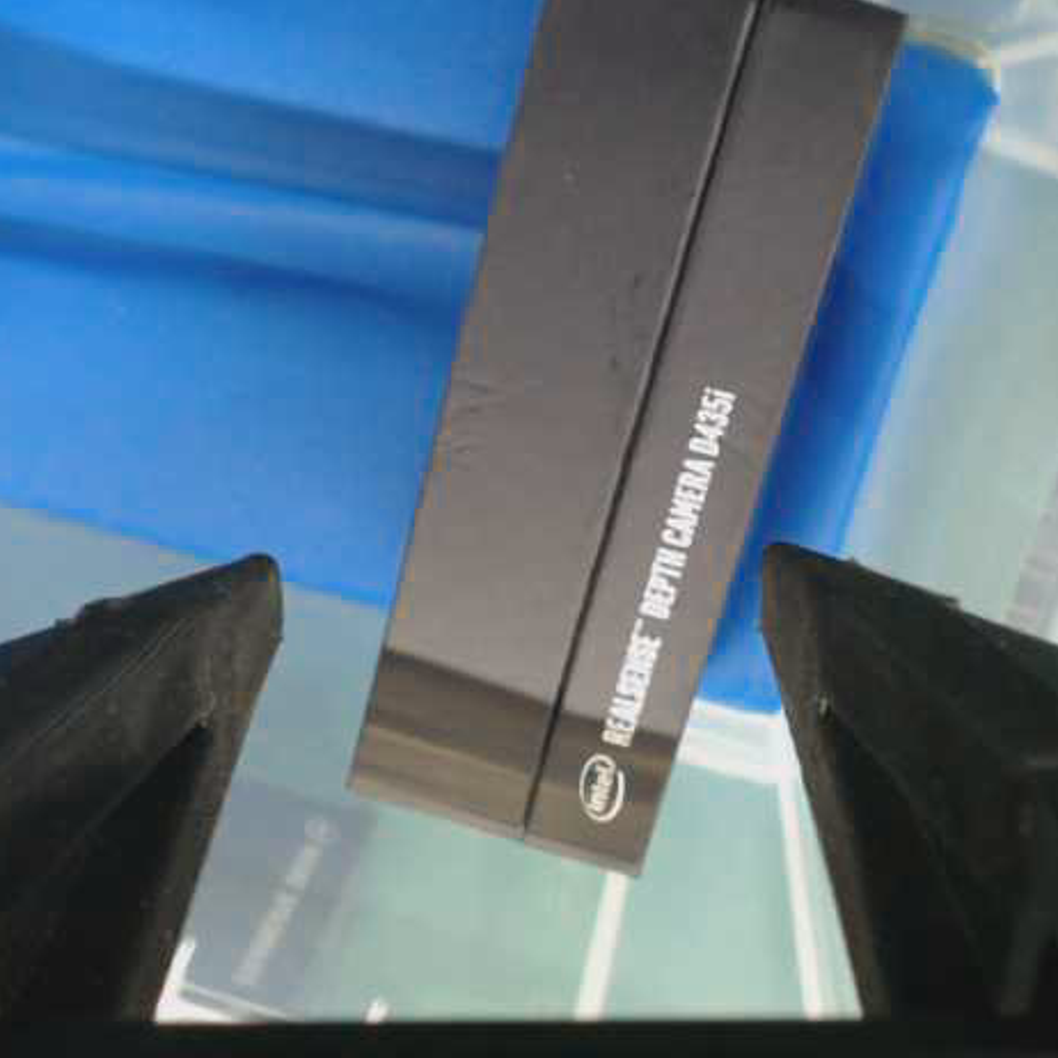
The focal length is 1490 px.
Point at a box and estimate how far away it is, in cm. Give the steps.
Location: (640, 392)
Endpoints: (459, 352), (771, 446)
Apparent size = sqrt((771 - 459)^2 + (446 - 352)^2) = 326 px
Physical size: about 5.1 cm
Depth = focal length * physical size / apparent size = 1490 * 5.1 / 326 = 23.3 cm
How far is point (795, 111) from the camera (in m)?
0.219
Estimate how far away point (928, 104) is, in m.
0.292
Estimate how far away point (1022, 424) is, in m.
0.249
